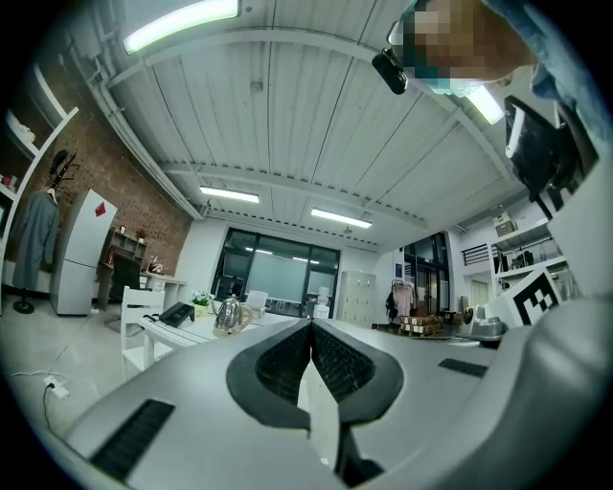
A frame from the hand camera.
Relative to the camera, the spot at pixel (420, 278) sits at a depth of 4948 mm.
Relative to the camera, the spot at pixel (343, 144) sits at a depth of 1573 mm.
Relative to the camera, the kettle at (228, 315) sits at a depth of 665 mm.
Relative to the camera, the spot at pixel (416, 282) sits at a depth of 4747 mm.
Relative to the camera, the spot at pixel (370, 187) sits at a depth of 2207 mm.
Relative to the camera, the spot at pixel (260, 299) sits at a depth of 3016 mm.
